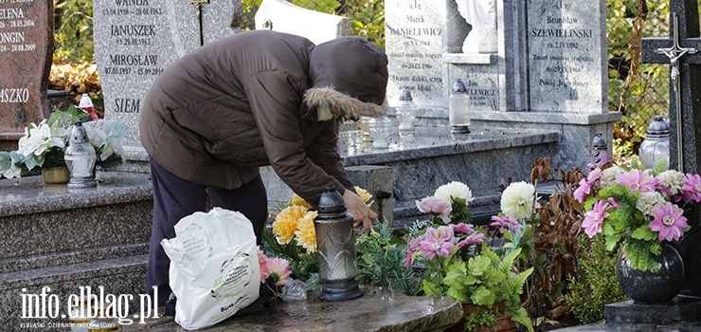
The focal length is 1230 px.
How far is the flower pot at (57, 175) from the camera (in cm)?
639.8
